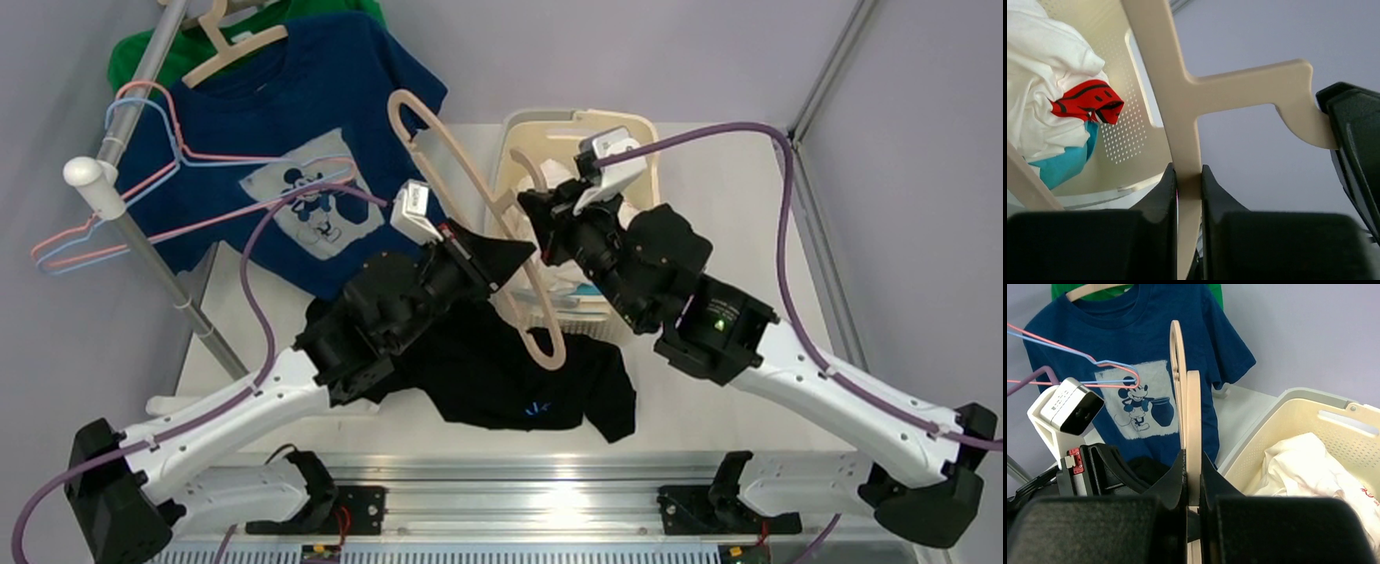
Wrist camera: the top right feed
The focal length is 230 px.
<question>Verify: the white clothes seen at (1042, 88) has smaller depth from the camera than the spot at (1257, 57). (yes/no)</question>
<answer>Yes</answer>
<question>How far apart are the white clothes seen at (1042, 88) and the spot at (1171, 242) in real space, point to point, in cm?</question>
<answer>28.9 centimetres</answer>
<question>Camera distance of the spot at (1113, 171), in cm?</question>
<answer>43.6 centimetres</answer>
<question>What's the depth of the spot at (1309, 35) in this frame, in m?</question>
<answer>0.630 metres</answer>
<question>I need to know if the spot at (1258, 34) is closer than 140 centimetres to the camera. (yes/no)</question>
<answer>Yes</answer>
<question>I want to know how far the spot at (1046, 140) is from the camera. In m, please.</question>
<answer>0.298 metres</answer>
